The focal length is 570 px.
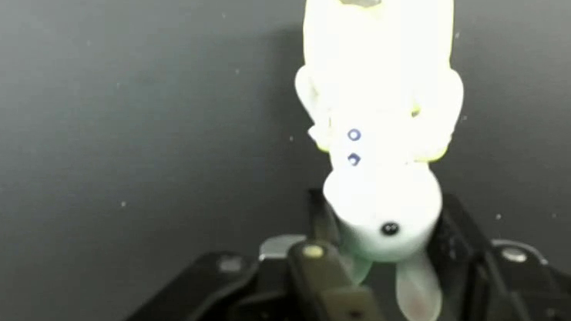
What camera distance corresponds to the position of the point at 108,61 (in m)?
0.191

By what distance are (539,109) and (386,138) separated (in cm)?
8.3

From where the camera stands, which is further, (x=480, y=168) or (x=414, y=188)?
(x=480, y=168)

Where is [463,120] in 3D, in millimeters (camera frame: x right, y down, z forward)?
(63, -14, 200)

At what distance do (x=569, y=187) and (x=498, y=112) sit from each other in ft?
0.130

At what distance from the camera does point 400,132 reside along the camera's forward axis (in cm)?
14.6

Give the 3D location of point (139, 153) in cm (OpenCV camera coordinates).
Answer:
(-5.2, -0.2, 19.9)

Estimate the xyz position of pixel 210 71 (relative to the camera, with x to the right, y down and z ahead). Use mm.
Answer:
(-26, -30, 193)

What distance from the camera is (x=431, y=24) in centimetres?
14.1

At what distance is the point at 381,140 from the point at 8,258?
146 mm

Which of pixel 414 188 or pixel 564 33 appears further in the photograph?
pixel 564 33

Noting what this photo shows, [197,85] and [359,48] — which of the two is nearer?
[359,48]

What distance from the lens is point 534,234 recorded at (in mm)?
210

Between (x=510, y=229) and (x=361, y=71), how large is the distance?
102 mm

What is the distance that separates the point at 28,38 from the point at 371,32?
0.117m

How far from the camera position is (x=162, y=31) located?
7.45 inches

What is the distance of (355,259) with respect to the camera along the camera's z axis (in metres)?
0.161

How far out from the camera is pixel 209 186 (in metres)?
0.203

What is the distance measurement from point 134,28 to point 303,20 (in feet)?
0.185

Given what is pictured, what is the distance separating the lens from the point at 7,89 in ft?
0.631

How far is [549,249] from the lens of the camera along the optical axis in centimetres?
21.2
